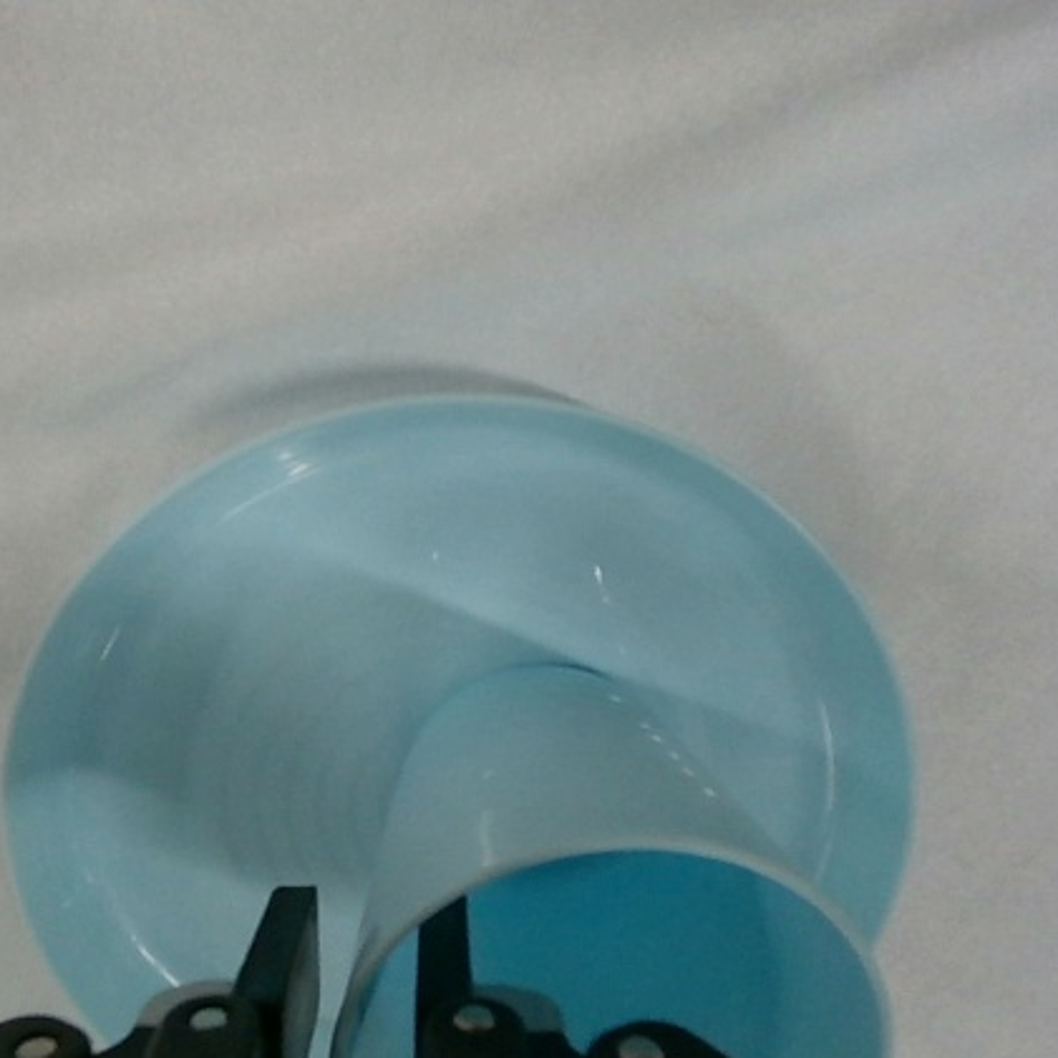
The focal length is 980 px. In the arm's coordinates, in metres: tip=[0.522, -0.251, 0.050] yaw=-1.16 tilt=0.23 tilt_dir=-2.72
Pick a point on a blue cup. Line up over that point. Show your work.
Blue cup: pixel (618, 882)
Going straight down, the gripper lands at: (364, 984)
Gap right in the image ~ 0.051 m
Gap up in the image ~ -0.007 m (measured in the arm's xy plane; from this camera angle, the point appears above the landing spot)
Image right, in the arm's axes = (cos(yaw), sin(yaw)) = (cos(-1.16), sin(-1.16)) = (0.399, -0.917)
Image up, in the arm's axes = (-sin(yaw), cos(yaw)) = (0.917, 0.399)
Move = gap right * image right + gap up * image up = 0.051 * (0.399, -0.917) + (-0.007) * (0.917, 0.399) = (0.014, -0.050) m
Goal = tip + move = (0.522, -0.251) + (0.014, -0.050) = (0.536, -0.301) m
Distance to move = sqrt(0.014**2 + (-0.050)**2) = 0.052 m
Lined up before the move (within 0.02 m)? 0.052 >= 0.02, so no
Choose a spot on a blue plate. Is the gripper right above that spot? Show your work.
Blue plate: pixel (268, 681)
Going straight down, the gripper lands at: (364, 984)
Gap right in the image ~ -0.022 m
Gap up in the image ~ 0.036 m
Image right, in the arm's axes = (cos(yaw), sin(yaw)) = (cos(-1.16), sin(-1.16)) = (0.399, -0.917)
Image up, in the arm's axes = (-sin(yaw), cos(yaw)) = (0.917, 0.399)
Move = gap right * image right + gap up * image up = -0.022 * (0.399, -0.917) + 0.036 * (0.917, 0.399) = (0.024, 0.035) m
Goal = tip + move = (0.522, -0.251) + (0.024, 0.035) = (0.546, -0.216) m
Distance to move = sqrt(0.024**2 + 0.035**2) = 0.042 m
Lined up (within 0.02 m)? 0.042 >= 0.02, so no
